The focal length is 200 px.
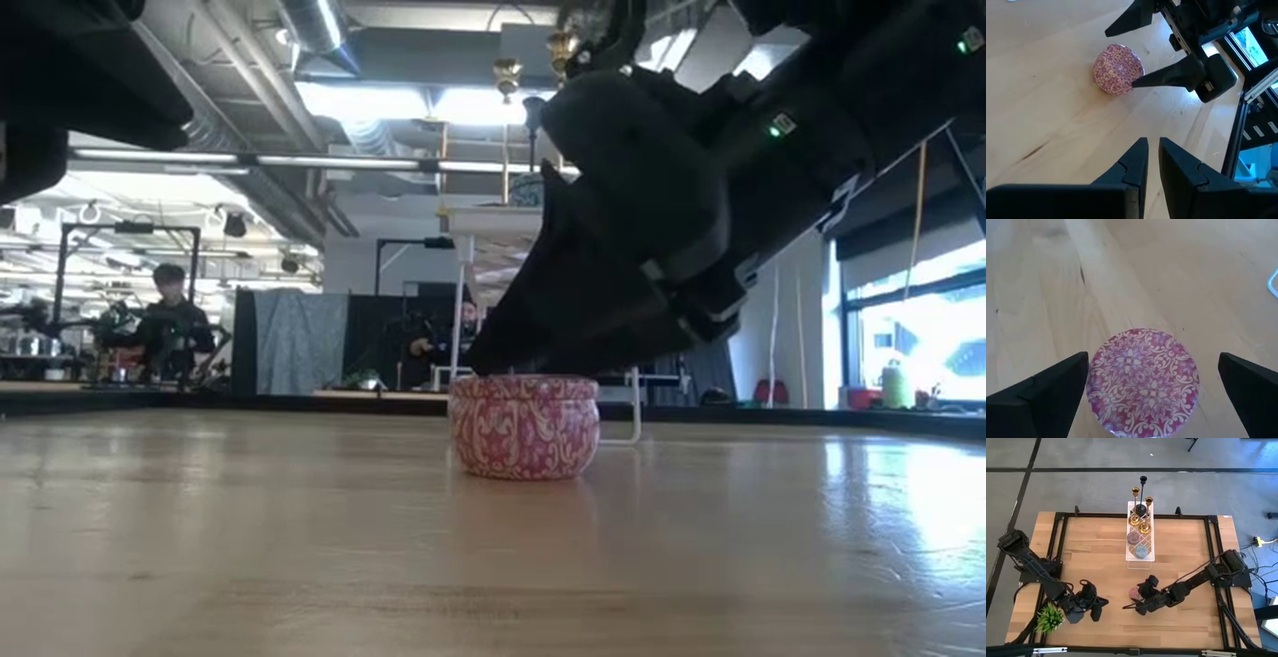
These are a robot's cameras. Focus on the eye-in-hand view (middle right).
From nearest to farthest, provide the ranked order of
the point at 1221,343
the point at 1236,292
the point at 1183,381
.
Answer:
1. the point at 1183,381
2. the point at 1221,343
3. the point at 1236,292

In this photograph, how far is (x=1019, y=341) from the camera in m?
0.170

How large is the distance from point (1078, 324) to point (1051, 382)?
10.8 centimetres

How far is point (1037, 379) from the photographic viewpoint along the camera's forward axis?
73 millimetres

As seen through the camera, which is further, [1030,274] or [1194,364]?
[1030,274]

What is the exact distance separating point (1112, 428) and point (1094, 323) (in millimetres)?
97

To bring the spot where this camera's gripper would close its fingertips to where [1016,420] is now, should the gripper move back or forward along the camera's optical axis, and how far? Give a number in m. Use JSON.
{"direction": "back", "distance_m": 0.055}

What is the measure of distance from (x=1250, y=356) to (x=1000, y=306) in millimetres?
226

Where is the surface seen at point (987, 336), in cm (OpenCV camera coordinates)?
(-12.8, 0.7, 17.6)

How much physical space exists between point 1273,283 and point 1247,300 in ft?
0.117

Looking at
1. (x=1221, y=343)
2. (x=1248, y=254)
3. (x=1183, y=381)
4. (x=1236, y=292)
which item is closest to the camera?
(x=1183, y=381)

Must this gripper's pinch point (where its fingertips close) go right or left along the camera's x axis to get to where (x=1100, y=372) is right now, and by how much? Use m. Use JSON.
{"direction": "left", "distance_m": 0.031}

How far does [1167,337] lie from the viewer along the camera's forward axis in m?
0.116

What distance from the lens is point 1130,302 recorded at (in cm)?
18.3

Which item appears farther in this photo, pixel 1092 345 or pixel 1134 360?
pixel 1092 345

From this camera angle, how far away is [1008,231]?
10.39 inches

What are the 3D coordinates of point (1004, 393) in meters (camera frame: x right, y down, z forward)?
(-0.040, 0.021, 0.063)

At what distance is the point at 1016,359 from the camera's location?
0.161 metres

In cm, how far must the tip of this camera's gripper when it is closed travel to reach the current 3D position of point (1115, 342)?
2.7

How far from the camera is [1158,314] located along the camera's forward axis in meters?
0.172

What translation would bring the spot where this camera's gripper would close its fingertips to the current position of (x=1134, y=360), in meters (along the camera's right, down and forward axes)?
(-0.012, 0.000, 0.002)

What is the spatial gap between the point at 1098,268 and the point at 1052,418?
0.556 feet

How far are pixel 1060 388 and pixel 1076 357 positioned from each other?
2.2 centimetres

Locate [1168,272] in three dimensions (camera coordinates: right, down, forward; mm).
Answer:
(37, -56, 198)

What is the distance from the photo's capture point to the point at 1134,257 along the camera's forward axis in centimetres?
21.5

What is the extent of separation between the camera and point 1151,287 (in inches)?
7.47
